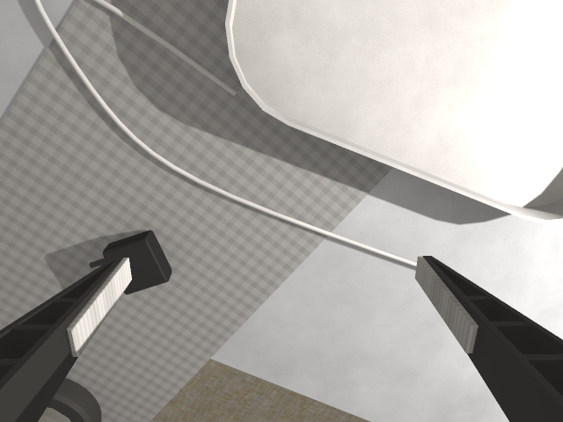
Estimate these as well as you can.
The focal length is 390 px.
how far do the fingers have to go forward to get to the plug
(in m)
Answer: About 0.139 m
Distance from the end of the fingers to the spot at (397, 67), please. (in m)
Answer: About 0.190 m
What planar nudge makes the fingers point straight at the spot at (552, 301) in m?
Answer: Right by 0.241 m / down by 0.127 m
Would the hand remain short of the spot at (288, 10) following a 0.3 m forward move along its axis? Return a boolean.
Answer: False
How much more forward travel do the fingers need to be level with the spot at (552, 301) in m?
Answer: About 0.174 m
